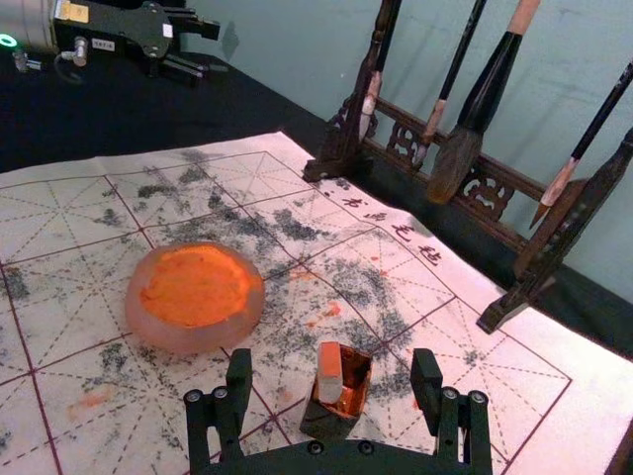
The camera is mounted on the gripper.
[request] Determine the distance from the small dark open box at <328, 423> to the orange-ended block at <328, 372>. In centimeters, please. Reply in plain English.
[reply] The real-world distance between the small dark open box at <328, 423> and the orange-ended block at <328, 372> is approximately 4.6 centimeters.
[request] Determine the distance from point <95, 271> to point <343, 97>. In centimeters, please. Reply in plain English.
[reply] The real-world distance between point <95, 271> and point <343, 97> is approximately 44.2 centimeters.
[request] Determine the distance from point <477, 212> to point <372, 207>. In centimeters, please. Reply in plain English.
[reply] The real-world distance between point <477, 212> and point <372, 207> is approximately 12.0 centimeters.
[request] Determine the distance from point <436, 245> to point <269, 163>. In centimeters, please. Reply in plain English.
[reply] The real-world distance between point <436, 245> and point <269, 163> is approximately 22.2 centimeters.
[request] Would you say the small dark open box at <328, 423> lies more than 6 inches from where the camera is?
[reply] yes
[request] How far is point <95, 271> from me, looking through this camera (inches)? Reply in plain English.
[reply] The camera sees point <95, 271> at a depth of 11.3 inches.
